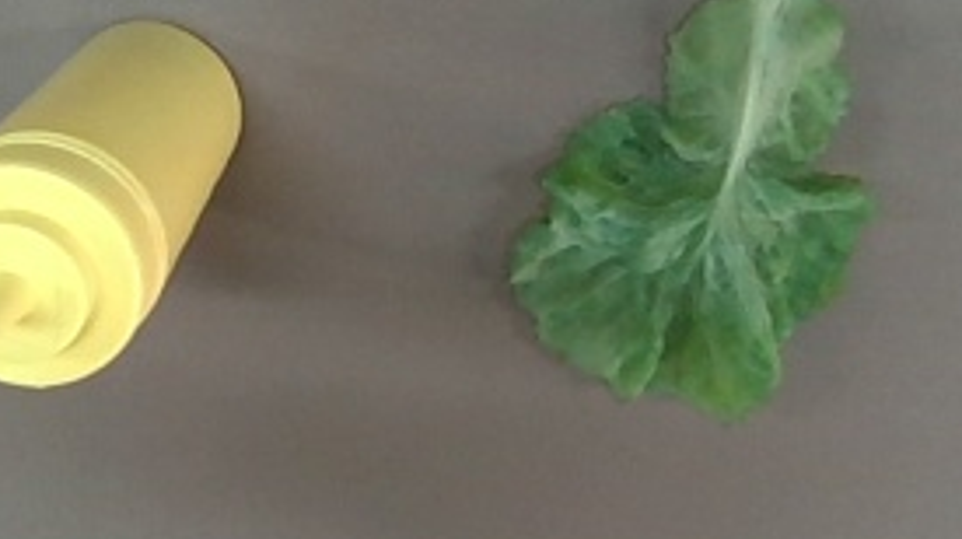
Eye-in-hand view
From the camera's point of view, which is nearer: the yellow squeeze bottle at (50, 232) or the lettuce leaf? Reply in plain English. Pretty sure it's the yellow squeeze bottle.
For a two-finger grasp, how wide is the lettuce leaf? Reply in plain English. Somewhere near 105 mm.
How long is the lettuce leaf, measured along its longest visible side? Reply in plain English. It's 154 mm long.
